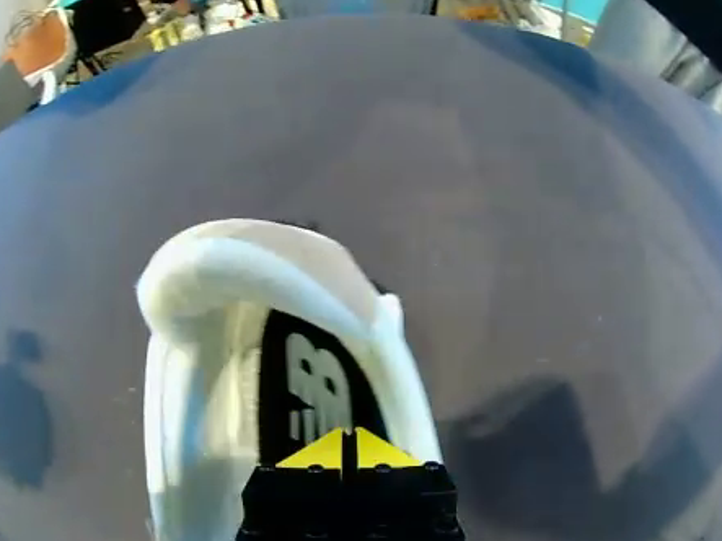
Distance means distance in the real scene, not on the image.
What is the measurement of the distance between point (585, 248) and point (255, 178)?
0.213 metres

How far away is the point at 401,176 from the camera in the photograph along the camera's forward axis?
0.199m

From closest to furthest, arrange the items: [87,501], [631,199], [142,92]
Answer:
[87,501]
[631,199]
[142,92]

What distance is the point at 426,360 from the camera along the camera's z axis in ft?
0.556

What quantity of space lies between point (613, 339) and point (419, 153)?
0.169m

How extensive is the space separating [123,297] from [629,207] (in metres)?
0.356

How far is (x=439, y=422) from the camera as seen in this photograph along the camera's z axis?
6.31 inches

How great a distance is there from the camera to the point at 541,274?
18.2cm

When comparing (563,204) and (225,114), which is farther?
(225,114)

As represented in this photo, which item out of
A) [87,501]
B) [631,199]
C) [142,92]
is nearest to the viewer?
[87,501]

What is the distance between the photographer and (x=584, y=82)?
0.234 metres

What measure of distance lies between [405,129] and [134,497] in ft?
0.959

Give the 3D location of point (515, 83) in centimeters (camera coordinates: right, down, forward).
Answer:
(12.3, -15.1, 22.7)

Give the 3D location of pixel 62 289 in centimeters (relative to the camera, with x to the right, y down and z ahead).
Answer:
(-21.8, 0.8, 18.2)

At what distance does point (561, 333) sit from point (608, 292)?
0.049 m

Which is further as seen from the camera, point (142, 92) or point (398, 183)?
point (142, 92)

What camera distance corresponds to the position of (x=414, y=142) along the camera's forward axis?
207 millimetres

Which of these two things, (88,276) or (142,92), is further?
(142,92)

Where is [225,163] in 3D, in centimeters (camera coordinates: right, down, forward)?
(-8.7, -7.1, 20.5)

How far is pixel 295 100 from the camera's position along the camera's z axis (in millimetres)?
219

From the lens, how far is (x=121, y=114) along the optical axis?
227 mm

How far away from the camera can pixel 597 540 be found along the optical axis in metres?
0.132
